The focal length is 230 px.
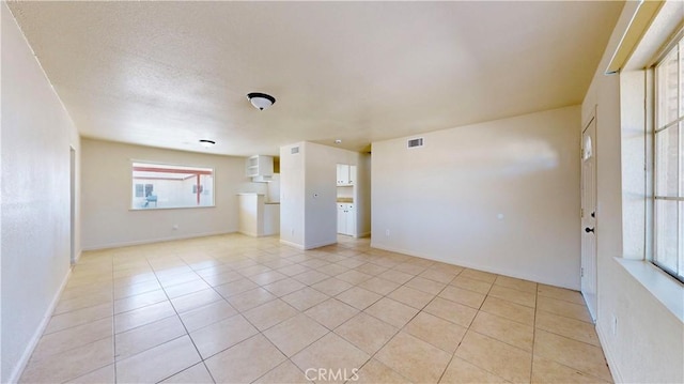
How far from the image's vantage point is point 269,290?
3025 millimetres

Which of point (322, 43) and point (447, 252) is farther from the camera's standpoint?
point (447, 252)

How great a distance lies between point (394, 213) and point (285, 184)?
2656 millimetres

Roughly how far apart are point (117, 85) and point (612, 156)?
449cm

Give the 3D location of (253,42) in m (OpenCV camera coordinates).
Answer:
(-0.67, -1.13, 1.75)

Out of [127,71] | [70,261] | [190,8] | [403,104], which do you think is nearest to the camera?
[190,8]

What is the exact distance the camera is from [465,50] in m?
1.86

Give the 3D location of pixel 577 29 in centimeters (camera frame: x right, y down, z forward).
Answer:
(164, -113, 162)

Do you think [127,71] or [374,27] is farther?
[127,71]

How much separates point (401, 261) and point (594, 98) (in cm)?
326

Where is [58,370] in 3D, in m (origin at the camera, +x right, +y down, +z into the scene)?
(-2.04, 1.28, 1.67)

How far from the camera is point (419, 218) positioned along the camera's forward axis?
4.57 m

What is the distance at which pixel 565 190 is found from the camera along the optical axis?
3.10m

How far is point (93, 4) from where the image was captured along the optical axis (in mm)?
1407

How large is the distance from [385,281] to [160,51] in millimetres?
3479

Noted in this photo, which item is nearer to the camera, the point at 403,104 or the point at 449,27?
the point at 449,27

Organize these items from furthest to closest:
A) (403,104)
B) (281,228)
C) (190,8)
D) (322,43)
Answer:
(281,228) → (403,104) → (322,43) → (190,8)

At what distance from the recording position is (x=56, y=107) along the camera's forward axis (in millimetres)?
2709

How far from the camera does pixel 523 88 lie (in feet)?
8.33

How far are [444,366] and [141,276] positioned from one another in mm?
4218

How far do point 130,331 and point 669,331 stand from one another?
3.61 metres

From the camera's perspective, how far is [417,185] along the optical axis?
4594mm

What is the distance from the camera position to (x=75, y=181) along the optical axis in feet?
13.5
